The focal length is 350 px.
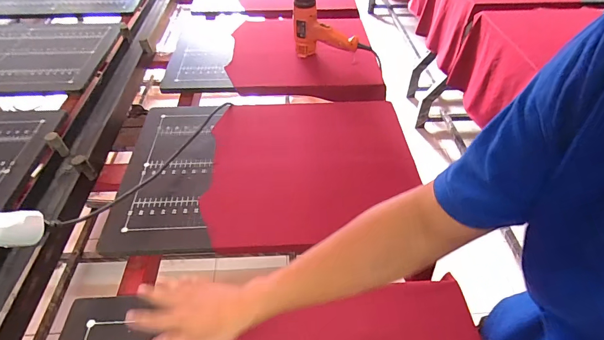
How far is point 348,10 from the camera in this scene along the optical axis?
1377 millimetres

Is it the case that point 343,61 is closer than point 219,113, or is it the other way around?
point 219,113

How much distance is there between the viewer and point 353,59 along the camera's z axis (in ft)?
3.35

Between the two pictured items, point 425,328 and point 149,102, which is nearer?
point 425,328

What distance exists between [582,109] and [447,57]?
147.8 centimetres

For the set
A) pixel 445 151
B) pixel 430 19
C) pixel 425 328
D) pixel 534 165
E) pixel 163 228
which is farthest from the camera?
pixel 445 151

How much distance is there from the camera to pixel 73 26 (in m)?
1.19

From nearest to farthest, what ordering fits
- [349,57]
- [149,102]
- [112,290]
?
[349,57], [112,290], [149,102]

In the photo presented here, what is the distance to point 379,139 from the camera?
814 mm

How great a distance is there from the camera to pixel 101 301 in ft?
1.77

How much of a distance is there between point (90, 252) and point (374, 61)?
1465 mm

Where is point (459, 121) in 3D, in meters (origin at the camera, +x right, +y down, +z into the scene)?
(1.004, -0.309, 2.248)

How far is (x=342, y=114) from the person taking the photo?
0.86 m

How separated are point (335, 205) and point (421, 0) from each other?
5.359ft

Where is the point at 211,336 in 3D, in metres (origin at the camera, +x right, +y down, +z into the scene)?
(-0.109, 0.201, 0.425)

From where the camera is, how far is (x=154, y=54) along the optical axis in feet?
3.54

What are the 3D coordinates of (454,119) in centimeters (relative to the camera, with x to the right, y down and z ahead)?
(93.9, -30.9, 217.1)

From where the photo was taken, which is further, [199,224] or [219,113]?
[219,113]

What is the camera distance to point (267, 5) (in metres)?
1.27

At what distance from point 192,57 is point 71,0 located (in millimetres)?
742

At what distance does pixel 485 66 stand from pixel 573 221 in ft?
3.85

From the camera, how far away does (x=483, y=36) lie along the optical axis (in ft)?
4.15

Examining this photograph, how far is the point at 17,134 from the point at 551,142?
1013 mm
